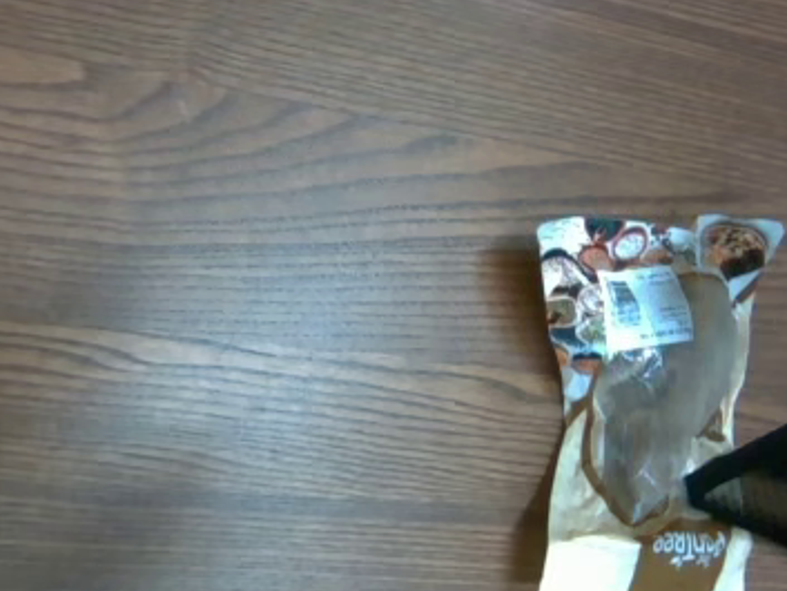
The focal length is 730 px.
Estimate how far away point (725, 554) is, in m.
0.38
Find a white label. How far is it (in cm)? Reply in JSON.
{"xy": [647, 306], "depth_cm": 36.5}
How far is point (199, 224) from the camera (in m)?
0.34
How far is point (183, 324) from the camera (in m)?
0.34
